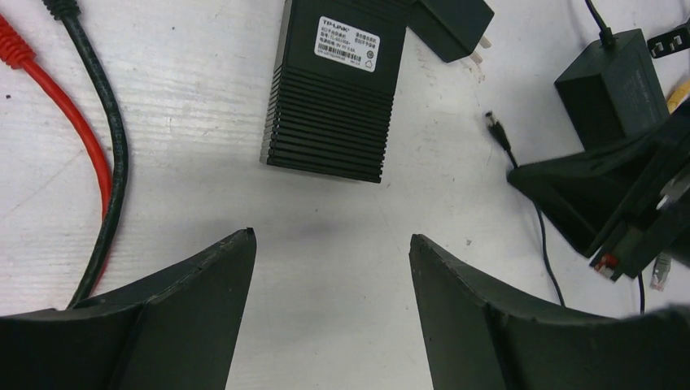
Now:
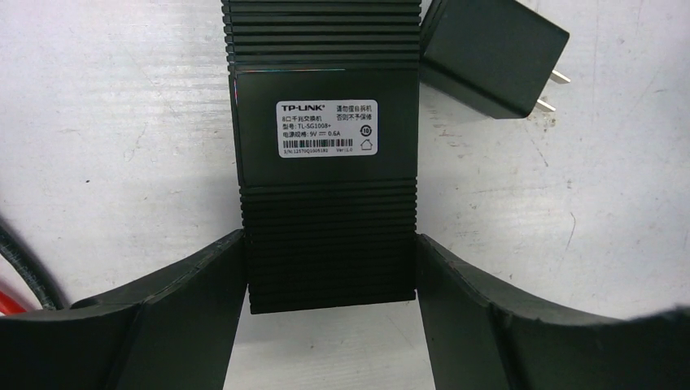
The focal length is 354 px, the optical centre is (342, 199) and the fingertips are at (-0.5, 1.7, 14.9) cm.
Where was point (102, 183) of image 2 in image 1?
[184, 32]
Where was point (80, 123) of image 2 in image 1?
out of view
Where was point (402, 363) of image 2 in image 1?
[377, 236]
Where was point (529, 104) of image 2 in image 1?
[470, 47]
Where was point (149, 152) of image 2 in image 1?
[226, 19]
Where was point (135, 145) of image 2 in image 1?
[217, 11]
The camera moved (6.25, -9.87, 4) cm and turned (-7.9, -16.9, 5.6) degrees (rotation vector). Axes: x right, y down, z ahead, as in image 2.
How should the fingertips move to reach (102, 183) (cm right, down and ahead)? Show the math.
In image 1: (184, 32)
Lens distortion: small
With the camera's turn undone = (184, 32) rotated by (7.9, 16.9, -5.6) degrees = (274, -2)
Disparity in y = -2 - 183 = -185 px
Pixels from centre = -2 - 199 = -201 px
Depth = (focal length × move down - pixels from centre × move ahead) / disparity = (354 × (-9.87) - (-201) × 4) / (-185) = (-3493.98 - (-804)) / (-185) = -2689.98 / (-185) = 14.5 cm
Right of the camera ≈ -10.0 cm
Down from the camera ≈ -0.7 cm
Offset = (right, down, depth) - fingertips = (-10.0, -0.7, 14.5) - (-0.5, 1.7, 14.9) = (-9.5, -2.4, -0.4) cm
Between the fingers? no
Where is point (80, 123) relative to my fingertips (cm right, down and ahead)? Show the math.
In image 1: out of view, so can't triangulate
Estimated depth ≈ 13.8 cm
Right of the camera ≈ -10.4 cm
Down from the camera ≈ -3.0 cm
Offset = (right, down, depth) - fingertips = (-10.4, -3.0, 13.8) - (-0.5, 1.7, 14.9) = (-9.9, -4.7, -1.1) cm
Between the fingers? no
